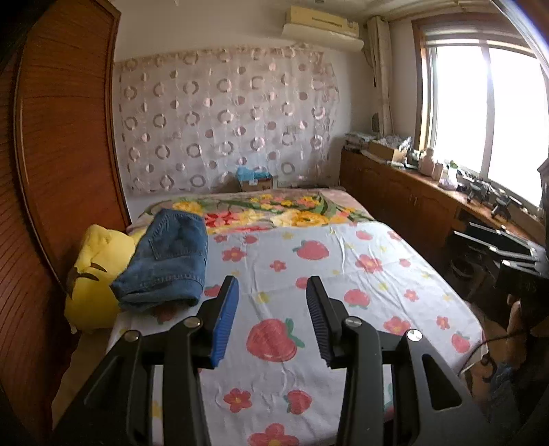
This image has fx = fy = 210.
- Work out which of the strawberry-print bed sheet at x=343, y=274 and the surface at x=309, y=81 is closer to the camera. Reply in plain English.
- The strawberry-print bed sheet at x=343, y=274 is closer.
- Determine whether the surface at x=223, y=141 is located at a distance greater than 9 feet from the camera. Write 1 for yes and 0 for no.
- 0
